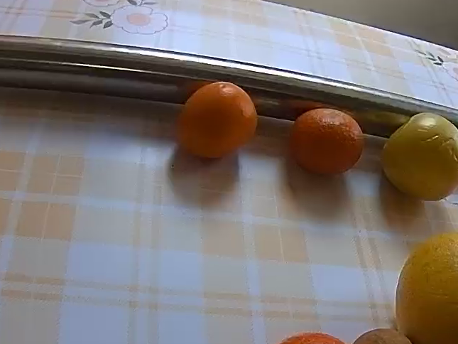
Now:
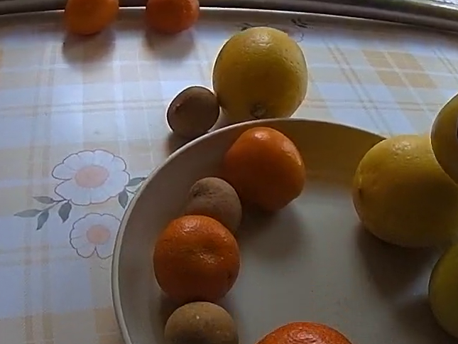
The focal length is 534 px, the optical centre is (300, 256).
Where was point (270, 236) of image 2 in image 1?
out of view
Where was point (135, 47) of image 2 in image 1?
[272, 191]
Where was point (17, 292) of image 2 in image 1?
out of view
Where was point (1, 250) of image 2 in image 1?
out of view
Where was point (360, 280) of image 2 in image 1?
out of view
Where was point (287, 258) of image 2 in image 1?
out of view
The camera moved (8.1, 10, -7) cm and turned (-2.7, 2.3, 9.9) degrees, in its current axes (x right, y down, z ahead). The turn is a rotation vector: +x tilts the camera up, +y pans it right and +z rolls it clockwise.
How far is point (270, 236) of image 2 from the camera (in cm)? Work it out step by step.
Match in image 1: out of view, so can't triangulate
Estimated depth ≈ 25.1 cm
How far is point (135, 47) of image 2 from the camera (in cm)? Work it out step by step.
Match in image 1: (272, 191)
Lens distortion: too large to triangulate
Estimated depth ≈ 32.6 cm
